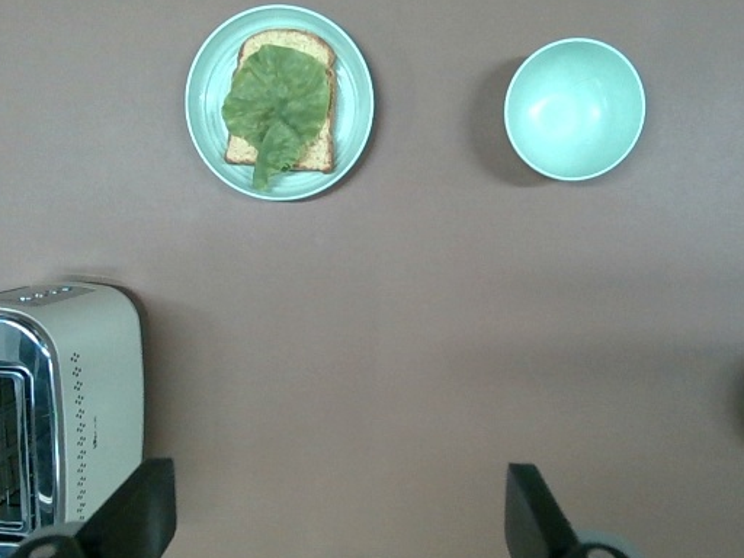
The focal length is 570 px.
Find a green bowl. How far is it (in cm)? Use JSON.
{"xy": [573, 100], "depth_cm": 58.3}
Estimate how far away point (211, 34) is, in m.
0.584
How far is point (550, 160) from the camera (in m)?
0.580
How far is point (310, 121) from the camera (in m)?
0.579
